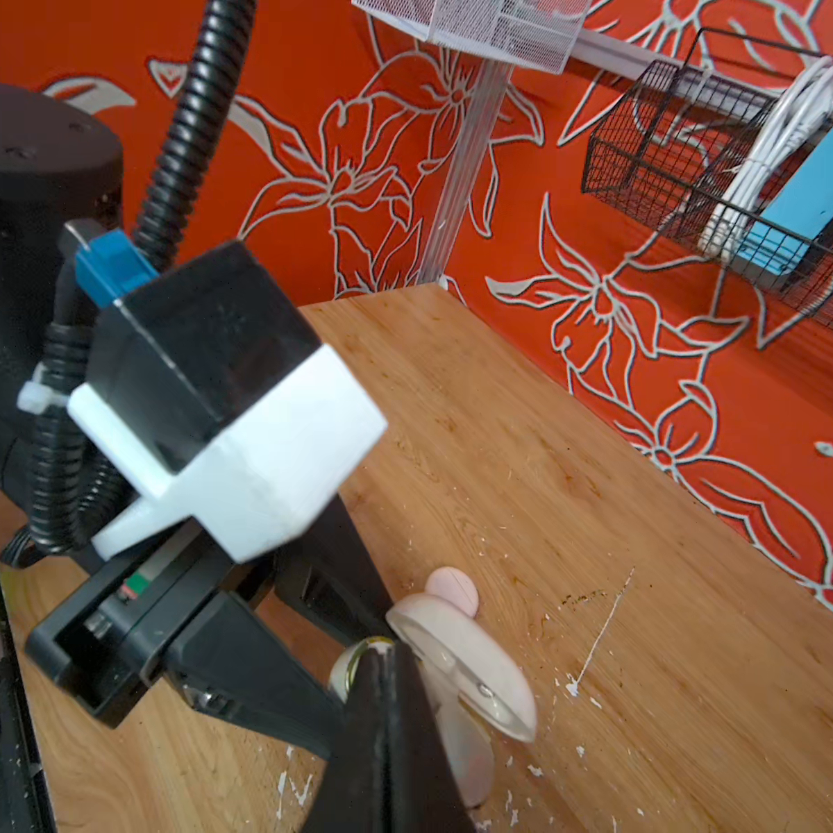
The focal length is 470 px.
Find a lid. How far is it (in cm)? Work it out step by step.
Location: (459, 652)
Endpoints: (453, 684), (492, 638)
Size in pixels = √((492 − 453)² + (684 − 638)²) = 60 px
Real size ≈ 1.7 cm
Distance = focal length × real size ÷ size in pixels = 470 × 1.7 ÷ 60 = 13.3 cm
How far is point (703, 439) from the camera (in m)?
0.646
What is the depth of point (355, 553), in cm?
17.3
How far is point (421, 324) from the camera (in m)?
0.788
